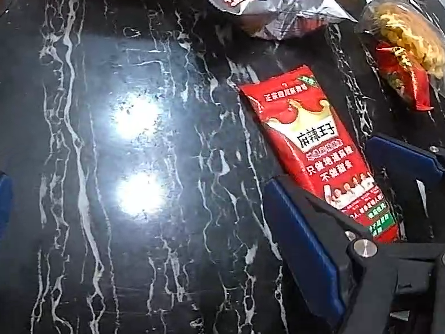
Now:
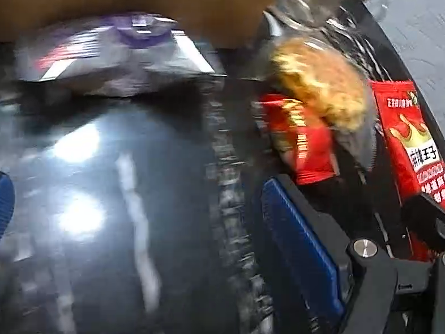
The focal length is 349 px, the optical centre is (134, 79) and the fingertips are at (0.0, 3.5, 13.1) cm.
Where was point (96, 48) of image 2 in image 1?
out of view
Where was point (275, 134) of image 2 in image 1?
[388, 75]
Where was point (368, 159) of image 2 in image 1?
out of view
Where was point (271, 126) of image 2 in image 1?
[383, 70]
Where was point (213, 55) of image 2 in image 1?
[343, 8]
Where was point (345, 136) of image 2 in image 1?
[435, 81]
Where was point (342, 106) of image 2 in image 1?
[433, 55]
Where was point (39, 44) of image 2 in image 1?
out of view
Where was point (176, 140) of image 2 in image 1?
[321, 77]
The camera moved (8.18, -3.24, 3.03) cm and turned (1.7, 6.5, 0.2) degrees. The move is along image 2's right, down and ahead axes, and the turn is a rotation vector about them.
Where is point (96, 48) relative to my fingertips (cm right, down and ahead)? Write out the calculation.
Match in image 1: out of view, so can't triangulate
Estimated depth: about 19.2 cm
Right of the camera = (x - centre x) * depth / focal length = (96 - 134) * 19.2 / 349 = -2.1 cm
Down from the camera = (y - centre y) * depth / focal length = (48 - 79) * 19.2 / 349 = -1.7 cm
From the fingertips = (right, down, depth) - fingertips = (-2.1, -1.7, 19.2) - (0.0, 3.5, 13.1) = (-2.1, -5.2, 6.1) cm
Would the fingertips close on that exact spot? no
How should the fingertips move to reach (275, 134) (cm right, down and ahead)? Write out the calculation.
Match in image 1: (388, 75)
Lens distortion: too large to triangulate
Estimated depth: about 21.3 cm
Right of the camera: about 9.2 cm
Down from the camera: about 3.6 cm
From the fingertips = (right, down, depth) - fingertips = (9.2, 3.6, 21.3) - (0.0, 3.5, 13.1) = (9.2, 0.1, 8.2) cm
Would the fingertips close on that exact spot? no
